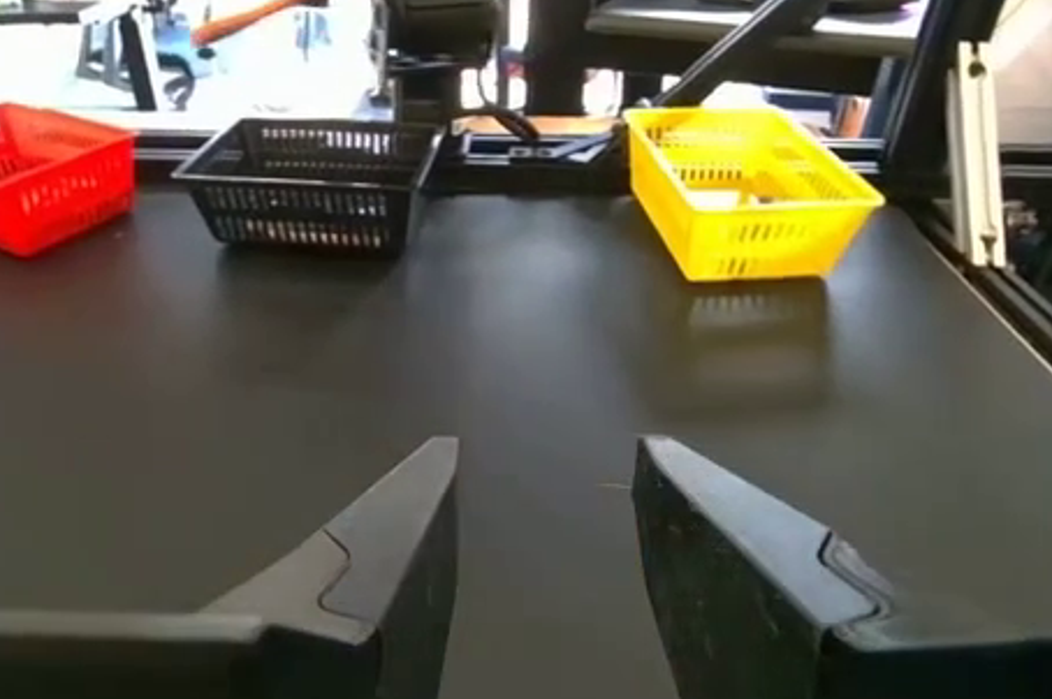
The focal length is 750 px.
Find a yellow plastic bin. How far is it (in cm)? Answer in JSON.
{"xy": [756, 160], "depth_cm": 53.2}
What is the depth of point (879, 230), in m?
0.506
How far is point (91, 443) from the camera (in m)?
0.337
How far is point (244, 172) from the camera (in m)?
0.534
